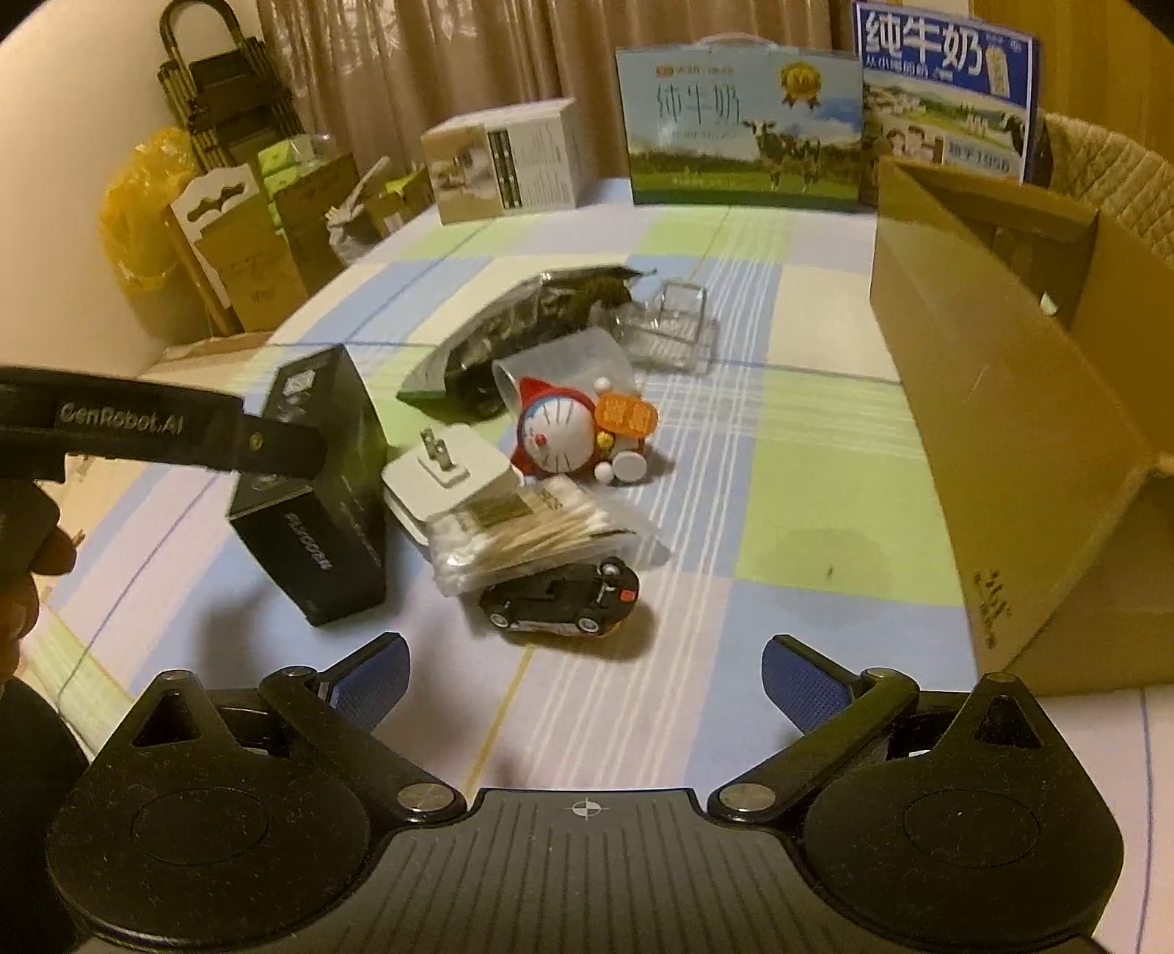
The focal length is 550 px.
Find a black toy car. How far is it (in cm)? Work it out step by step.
Pixel: (562, 599)
Opposite edges: (489, 621), (639, 589)
Size in pixels = √((639 − 489)² + (621 − 589)²) = 153 px
True size ≈ 6.3 cm
Distance = focal length × true size ÷ size in pixels = 550 × 6.3 ÷ 153 = 22.6 cm
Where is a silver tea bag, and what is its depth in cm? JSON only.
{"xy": [514, 323], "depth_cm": 33.4}
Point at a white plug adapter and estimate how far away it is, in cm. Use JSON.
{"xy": [448, 478], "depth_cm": 25.7}
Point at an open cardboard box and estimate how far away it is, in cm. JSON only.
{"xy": [1006, 412], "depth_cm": 16.4}
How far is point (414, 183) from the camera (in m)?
1.019
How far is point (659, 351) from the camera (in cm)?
34.2
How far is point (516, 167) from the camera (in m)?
0.566
